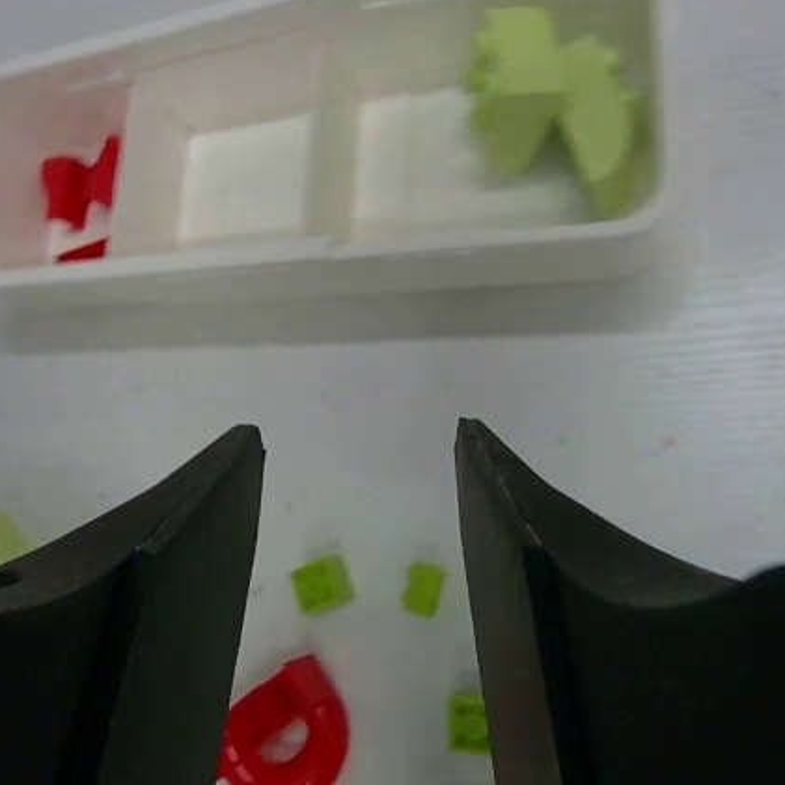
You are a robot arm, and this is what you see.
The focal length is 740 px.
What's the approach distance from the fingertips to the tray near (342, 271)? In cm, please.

Around 8.9 cm

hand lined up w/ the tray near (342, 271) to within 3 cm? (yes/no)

No

